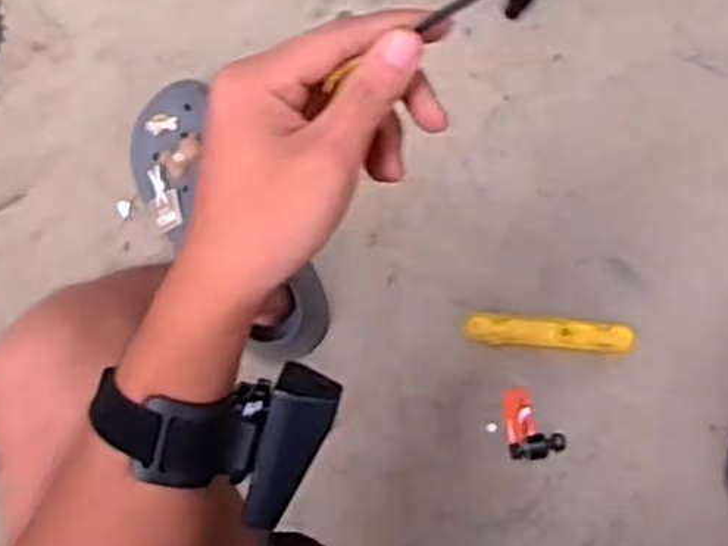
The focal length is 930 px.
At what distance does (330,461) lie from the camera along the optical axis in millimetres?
869

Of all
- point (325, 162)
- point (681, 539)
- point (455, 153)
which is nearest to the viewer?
point (325, 162)

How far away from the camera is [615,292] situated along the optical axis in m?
0.844

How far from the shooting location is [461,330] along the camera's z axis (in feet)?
2.836

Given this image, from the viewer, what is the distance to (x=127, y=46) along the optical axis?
36.65 inches

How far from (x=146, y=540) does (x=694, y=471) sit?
58.2 cm

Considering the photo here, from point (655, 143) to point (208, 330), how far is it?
62.0 cm

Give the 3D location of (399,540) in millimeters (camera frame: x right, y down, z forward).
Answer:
(32, 245, 848)

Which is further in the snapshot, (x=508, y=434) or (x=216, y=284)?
(x=508, y=434)

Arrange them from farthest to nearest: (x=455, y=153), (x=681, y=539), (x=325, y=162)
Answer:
(x=455, y=153)
(x=681, y=539)
(x=325, y=162)

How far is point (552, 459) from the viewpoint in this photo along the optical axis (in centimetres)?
83.9

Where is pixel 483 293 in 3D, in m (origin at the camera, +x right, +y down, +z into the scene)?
(0.111, 0.019, 0.866)

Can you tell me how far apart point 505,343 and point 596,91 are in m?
0.256

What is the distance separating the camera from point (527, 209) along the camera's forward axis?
880 mm

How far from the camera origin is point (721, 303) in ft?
2.682

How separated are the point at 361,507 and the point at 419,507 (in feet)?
0.178

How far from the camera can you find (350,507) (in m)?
0.858

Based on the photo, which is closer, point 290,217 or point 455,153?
point 290,217

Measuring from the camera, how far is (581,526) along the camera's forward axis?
0.832 m

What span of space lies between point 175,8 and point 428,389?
0.455 meters

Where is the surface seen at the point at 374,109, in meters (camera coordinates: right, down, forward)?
(0.004, -0.062, 0.354)

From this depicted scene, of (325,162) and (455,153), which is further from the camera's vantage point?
(455,153)

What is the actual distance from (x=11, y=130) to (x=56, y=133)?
0.045 metres
